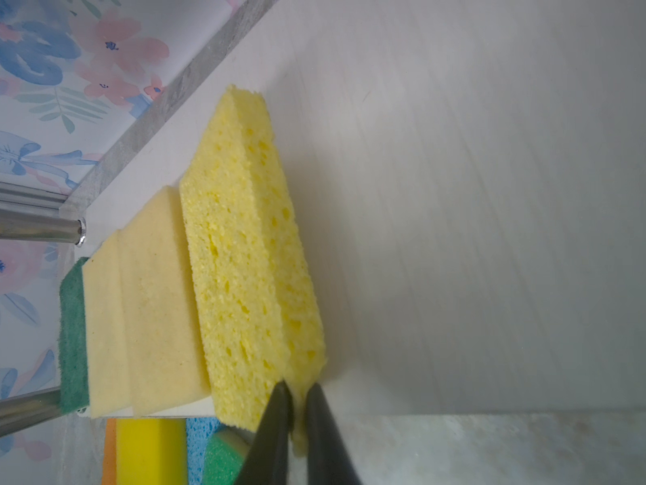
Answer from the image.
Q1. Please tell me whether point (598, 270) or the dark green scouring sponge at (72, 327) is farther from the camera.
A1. the dark green scouring sponge at (72, 327)

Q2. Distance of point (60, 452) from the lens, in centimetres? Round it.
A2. approx. 42 cm

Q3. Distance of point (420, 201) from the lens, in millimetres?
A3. approx. 103 mm

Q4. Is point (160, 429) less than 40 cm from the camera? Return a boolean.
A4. true

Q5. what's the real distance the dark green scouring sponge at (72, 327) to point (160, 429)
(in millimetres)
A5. approx. 115 mm

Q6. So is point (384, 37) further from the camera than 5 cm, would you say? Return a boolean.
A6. true

